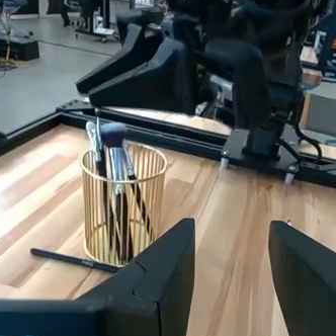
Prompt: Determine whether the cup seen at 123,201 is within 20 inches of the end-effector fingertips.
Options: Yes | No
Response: Yes

